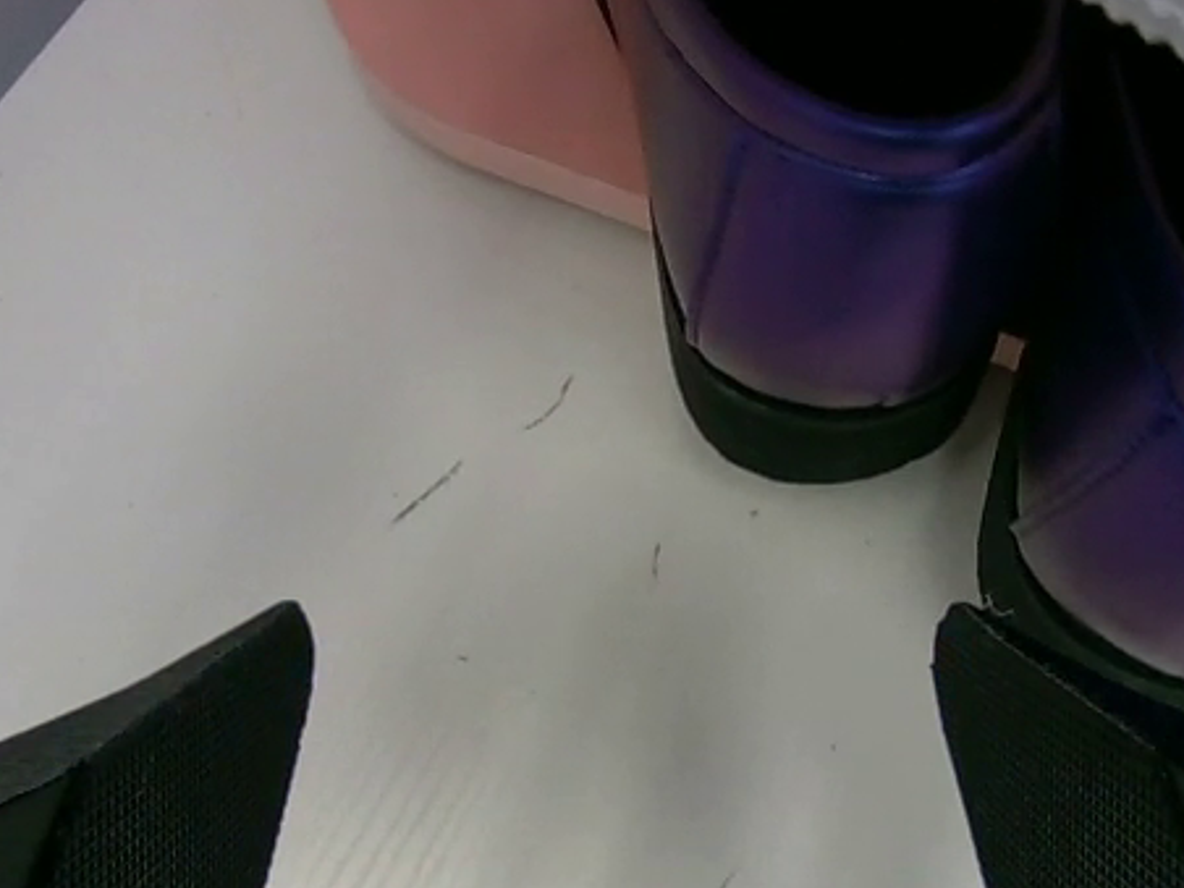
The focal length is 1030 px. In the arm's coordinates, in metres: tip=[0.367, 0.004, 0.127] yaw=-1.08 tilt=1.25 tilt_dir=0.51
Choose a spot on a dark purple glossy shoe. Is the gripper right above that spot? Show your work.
Dark purple glossy shoe: pixel (842, 51)
Spot straight below the gripper: (651, 752)
Offset right in the picture ≈ 0.037 m
Offset up in the picture ≈ 0.094 m
Picture right, in the arm's axes = (cos(yaw), sin(yaw)) = (cos(-1.08), sin(-1.08)) = (0.471, -0.882)
Picture up, in the arm's axes = (-sin(yaw), cos(yaw)) = (0.882, 0.471)
Move = offset right · picture right + offset up · picture up = 0.037 · (0.471, -0.882) + 0.094 · (0.882, 0.471) = (0.100, 0.012) m
Goal = tip + move = (0.367, 0.004) + (0.100, 0.012) = (0.467, 0.016) m
Length of the move = √(0.100² + 0.012²) = 0.101 m
Lined up (within 0.02 m)? 0.101 ≥ 0.02, so no
